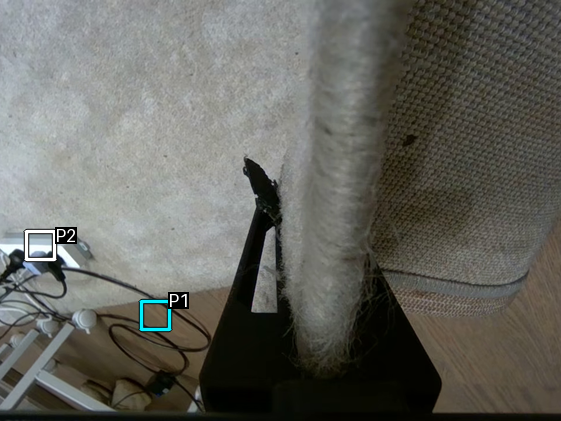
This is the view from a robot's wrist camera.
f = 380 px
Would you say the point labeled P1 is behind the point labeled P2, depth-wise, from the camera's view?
Yes.
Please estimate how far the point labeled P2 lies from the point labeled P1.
About 268 millimeters.
